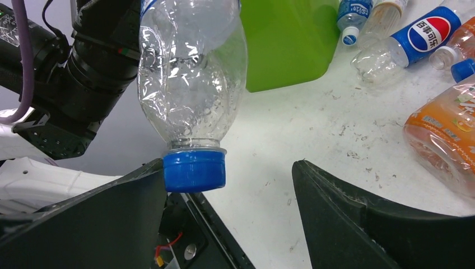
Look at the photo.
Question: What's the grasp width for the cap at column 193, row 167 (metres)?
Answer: roughly 0.019 m

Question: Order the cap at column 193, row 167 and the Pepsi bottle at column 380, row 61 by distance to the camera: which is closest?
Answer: the cap

